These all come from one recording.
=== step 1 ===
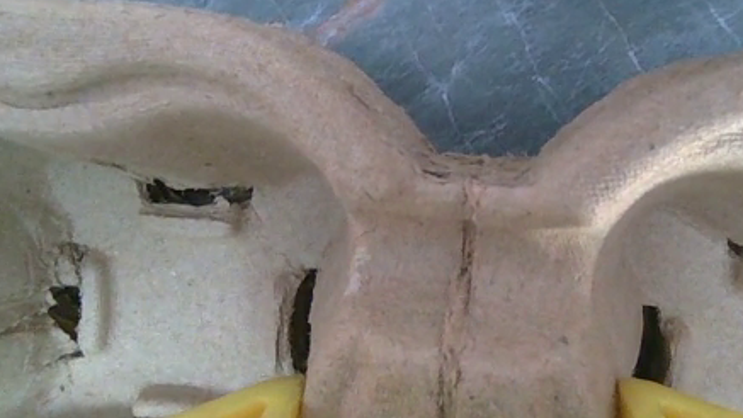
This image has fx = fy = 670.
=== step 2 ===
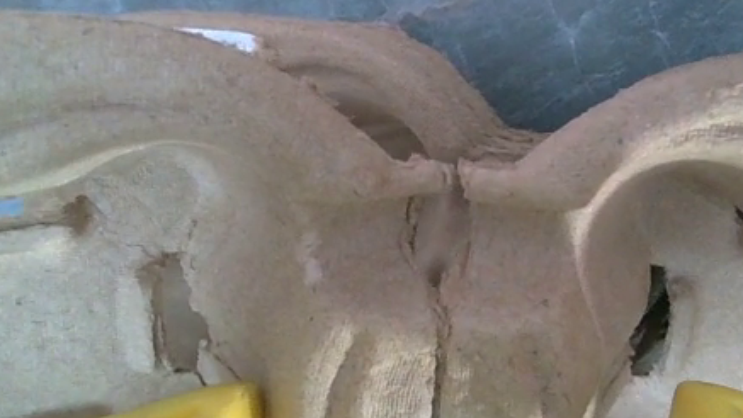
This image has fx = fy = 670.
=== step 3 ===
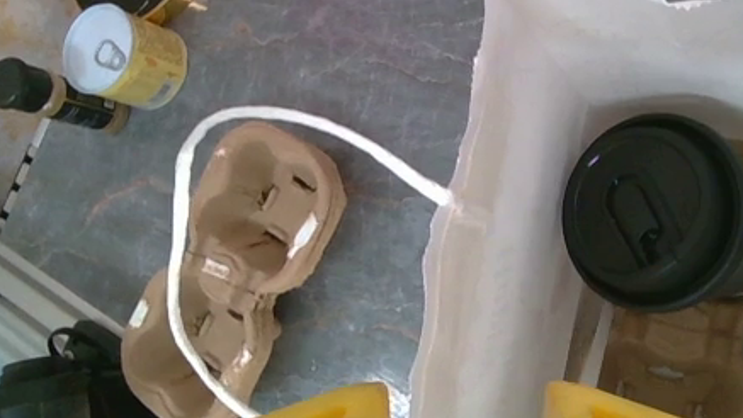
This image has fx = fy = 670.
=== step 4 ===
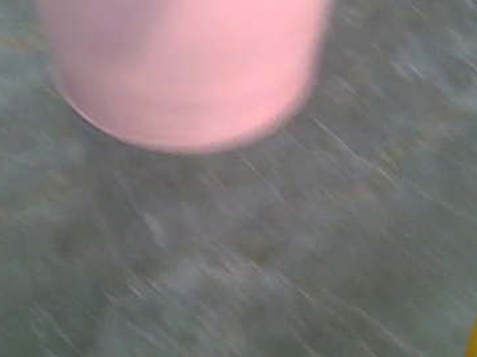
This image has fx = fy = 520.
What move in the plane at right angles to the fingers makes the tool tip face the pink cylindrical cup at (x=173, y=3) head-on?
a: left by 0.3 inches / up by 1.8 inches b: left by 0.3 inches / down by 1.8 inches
a
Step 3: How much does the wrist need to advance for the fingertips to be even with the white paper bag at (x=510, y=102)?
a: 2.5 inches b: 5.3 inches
b
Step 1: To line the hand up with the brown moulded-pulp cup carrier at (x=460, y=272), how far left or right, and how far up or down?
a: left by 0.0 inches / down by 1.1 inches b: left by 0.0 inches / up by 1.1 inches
b
